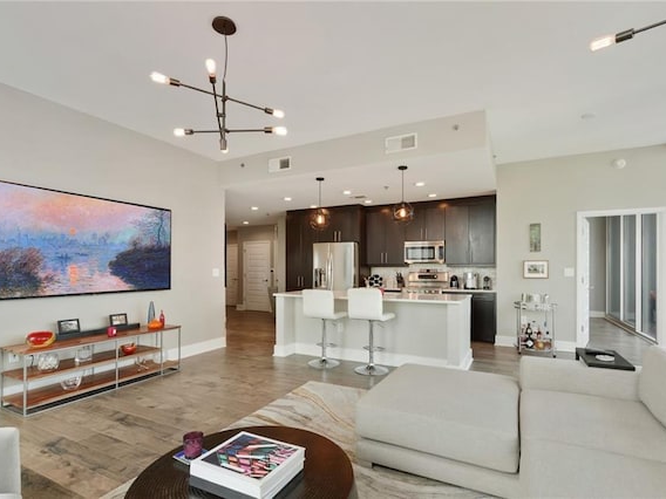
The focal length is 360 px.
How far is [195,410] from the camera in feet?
10.7

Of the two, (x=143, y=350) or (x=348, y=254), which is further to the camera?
(x=348, y=254)

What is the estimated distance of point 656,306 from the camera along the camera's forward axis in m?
5.71

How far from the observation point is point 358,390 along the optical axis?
146 inches

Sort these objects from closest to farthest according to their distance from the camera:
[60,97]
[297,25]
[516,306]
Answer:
[297,25] < [60,97] < [516,306]

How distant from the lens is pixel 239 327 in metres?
7.88

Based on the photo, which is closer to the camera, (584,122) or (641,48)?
(641,48)

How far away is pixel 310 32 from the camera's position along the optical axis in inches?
106

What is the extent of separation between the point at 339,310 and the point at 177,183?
116 inches

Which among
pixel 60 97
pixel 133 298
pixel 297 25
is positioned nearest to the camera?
pixel 297 25

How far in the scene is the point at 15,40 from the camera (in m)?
2.87

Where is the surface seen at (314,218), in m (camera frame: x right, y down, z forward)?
(-0.28, -0.49, 5.77)

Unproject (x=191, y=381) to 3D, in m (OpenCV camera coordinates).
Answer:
(-1.59, 1.48, 4.13)

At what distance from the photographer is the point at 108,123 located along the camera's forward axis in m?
4.39

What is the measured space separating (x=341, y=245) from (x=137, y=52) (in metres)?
5.14

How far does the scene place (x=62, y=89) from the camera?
11.9 ft

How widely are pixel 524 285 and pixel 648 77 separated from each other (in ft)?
11.1

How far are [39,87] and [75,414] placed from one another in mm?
3085

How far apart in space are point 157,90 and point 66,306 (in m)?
2.48

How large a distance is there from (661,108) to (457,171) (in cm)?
221

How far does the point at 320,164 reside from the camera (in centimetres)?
488

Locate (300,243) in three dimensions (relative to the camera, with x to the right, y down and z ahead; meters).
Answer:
(-0.72, -0.14, 8.16)

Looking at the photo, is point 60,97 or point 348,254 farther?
point 348,254
